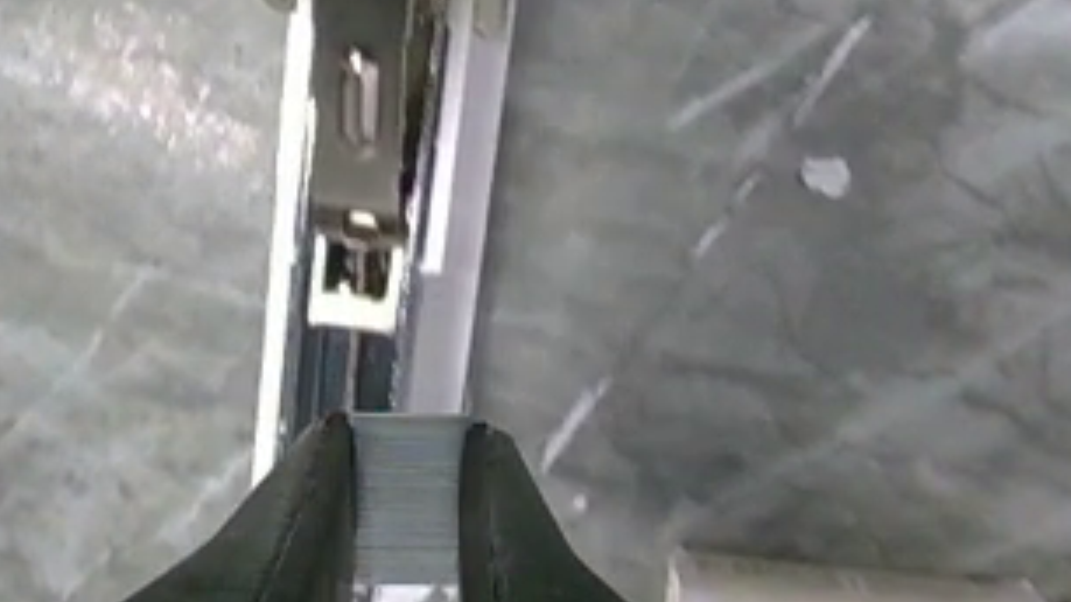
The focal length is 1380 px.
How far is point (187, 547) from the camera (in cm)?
22.0
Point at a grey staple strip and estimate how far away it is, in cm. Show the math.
Location: (404, 453)
Opposite edges: (411, 418), (411, 582)
Apparent size = 582 − 418 = 164 px
Actual size ≈ 1.8 cm
Distance = focal length × actual size ÷ apparent size = 1380 × 1.8 ÷ 164 = 15.1 cm
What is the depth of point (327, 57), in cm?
15.2
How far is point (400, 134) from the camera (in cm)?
15.8
